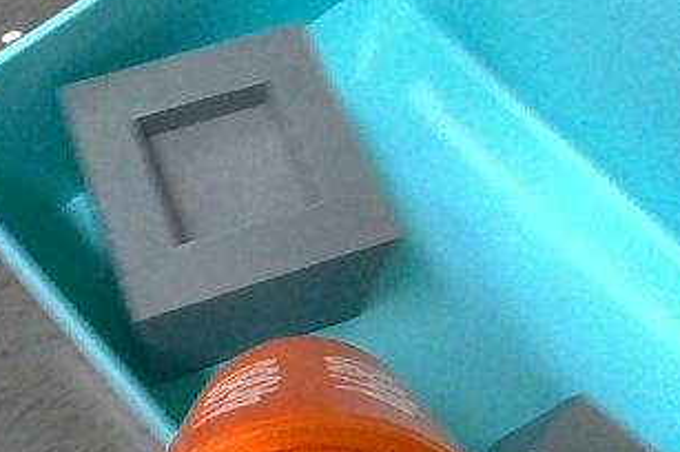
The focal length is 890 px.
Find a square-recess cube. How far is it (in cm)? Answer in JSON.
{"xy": [240, 204], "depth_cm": 30.0}
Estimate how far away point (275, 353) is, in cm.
13.7
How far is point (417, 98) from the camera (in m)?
0.397
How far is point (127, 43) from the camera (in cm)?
31.8
